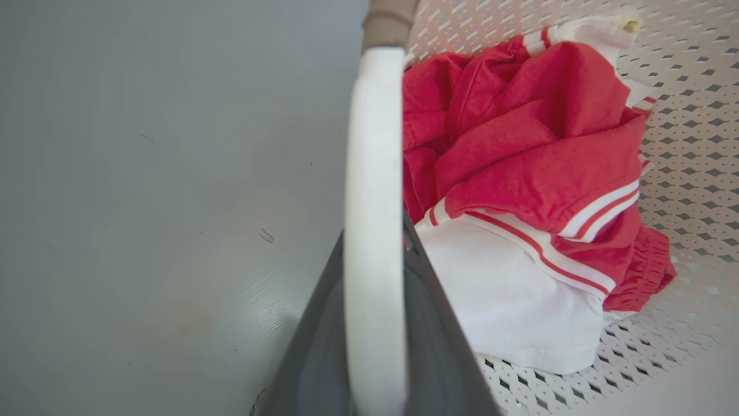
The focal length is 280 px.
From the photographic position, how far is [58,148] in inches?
11.20

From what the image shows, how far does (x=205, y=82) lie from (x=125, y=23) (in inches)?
4.62

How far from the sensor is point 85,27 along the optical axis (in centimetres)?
29.6

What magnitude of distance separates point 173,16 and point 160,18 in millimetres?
14

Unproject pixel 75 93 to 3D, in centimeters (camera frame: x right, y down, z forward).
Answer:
(-32.2, -11.5, 29.1)

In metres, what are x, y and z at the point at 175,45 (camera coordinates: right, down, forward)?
(-0.218, -0.173, 0.309)

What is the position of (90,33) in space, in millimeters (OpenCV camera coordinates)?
(-315, -187, 297)

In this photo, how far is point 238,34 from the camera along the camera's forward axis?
31.9 cm

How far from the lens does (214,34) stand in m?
0.316

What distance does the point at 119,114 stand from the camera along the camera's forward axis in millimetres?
296

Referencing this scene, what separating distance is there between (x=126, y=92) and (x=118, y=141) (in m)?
0.056

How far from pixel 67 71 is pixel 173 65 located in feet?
0.391

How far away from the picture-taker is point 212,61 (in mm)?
314

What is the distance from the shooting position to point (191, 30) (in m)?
0.312

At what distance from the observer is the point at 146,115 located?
30.1 centimetres

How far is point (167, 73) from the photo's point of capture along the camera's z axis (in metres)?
0.306

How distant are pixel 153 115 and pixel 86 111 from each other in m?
0.071
